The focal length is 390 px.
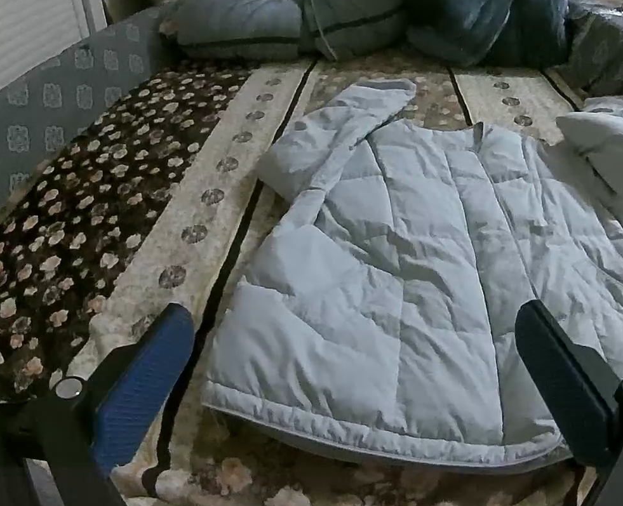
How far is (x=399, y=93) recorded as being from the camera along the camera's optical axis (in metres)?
0.792

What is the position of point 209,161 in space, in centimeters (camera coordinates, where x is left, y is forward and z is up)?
(21.4, 78.4, 18.5)

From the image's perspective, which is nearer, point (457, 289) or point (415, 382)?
point (415, 382)

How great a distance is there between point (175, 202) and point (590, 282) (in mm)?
681

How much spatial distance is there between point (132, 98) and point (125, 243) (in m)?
0.689

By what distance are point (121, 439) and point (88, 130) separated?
1.131 meters

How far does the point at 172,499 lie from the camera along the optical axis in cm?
31.5

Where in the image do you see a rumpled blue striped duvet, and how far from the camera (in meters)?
[352,2], 1.031 meters

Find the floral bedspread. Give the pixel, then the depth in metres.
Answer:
[200,198], 0.698 metres

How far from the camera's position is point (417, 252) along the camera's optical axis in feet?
1.520

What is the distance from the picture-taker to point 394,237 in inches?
19.21

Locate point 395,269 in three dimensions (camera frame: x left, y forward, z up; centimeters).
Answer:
(-10.0, 46.2, -2.1)

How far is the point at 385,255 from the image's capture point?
1.574 ft

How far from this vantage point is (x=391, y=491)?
0.312 meters

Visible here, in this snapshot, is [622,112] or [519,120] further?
[519,120]

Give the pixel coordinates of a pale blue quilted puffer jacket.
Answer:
(434, 273)

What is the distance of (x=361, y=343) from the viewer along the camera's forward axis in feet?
1.223

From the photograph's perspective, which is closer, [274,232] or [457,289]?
[457,289]

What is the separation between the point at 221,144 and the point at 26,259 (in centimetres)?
49.2

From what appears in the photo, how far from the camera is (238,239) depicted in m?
0.608
